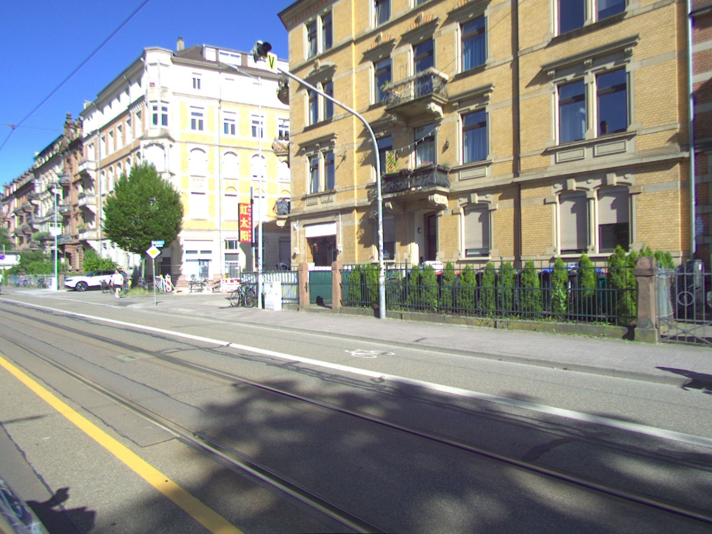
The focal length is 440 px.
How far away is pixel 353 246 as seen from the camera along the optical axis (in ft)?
71.2

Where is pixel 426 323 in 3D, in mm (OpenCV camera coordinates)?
(1857, 1441, 11695)

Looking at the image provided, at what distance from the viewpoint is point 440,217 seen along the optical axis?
1840cm

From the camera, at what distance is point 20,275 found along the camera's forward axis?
53.1 meters

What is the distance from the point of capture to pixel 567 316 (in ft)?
32.3

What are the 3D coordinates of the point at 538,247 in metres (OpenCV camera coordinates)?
(6.37, -0.67, 15.57)

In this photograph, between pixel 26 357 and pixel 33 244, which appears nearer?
pixel 26 357

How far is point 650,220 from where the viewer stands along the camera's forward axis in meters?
13.3

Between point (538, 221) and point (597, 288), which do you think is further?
point (538, 221)

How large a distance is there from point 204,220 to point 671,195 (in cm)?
3515

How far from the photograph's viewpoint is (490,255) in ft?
55.6

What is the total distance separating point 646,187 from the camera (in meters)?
13.4

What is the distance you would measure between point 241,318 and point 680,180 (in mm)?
13776

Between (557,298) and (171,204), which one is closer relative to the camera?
(557,298)

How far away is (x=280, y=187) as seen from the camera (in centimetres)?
4262

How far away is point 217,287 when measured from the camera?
119 ft

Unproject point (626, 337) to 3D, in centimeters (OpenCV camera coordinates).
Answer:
(517, 131, 858)

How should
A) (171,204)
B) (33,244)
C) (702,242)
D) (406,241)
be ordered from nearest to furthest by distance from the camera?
(702,242), (406,241), (171,204), (33,244)

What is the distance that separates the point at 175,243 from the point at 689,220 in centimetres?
3134

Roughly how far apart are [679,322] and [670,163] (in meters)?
7.11

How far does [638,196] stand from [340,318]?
9.70 meters

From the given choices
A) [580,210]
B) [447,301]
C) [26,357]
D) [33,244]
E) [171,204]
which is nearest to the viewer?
[26,357]

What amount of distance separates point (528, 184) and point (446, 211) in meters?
3.52
